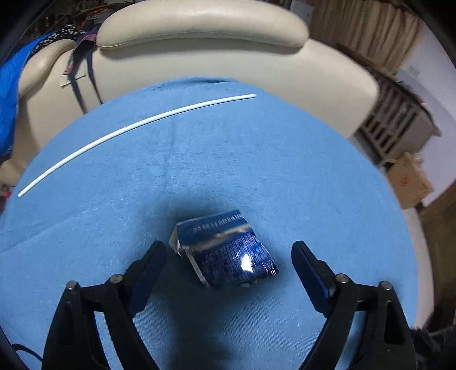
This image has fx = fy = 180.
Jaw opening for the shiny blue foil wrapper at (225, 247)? 7 centimetres.
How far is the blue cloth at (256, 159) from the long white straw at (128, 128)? 23 centimetres.
